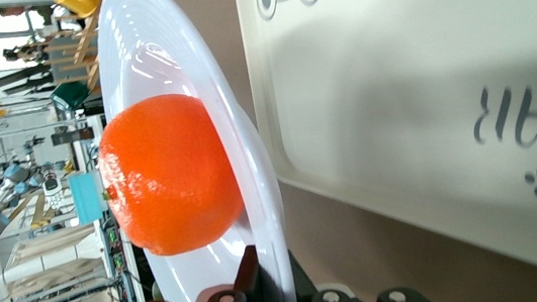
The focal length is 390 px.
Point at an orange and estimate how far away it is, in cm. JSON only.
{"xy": [168, 177], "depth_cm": 16.0}
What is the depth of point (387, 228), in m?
0.290
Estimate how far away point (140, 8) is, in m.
0.174
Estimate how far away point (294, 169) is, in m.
0.375
